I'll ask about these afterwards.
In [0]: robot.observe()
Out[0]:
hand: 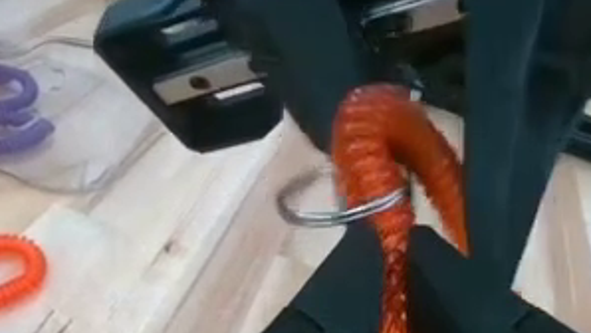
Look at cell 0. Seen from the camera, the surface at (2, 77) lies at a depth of 0.461 m.
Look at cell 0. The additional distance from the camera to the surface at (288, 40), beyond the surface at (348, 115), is 0.025 m.
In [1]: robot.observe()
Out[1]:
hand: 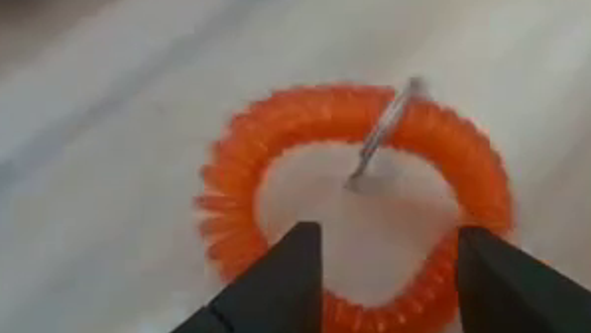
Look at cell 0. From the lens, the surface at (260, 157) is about 0.484 m away.
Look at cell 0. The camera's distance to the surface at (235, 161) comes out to 0.471 m.
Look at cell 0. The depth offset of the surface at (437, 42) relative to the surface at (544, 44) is 0.036 m.
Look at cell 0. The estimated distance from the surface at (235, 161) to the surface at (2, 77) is 0.172 m.
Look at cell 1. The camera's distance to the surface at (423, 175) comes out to 0.120 m.
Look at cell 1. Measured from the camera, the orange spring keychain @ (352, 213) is 0.116 m away.
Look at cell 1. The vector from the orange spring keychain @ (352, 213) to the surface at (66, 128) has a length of 0.055 m.
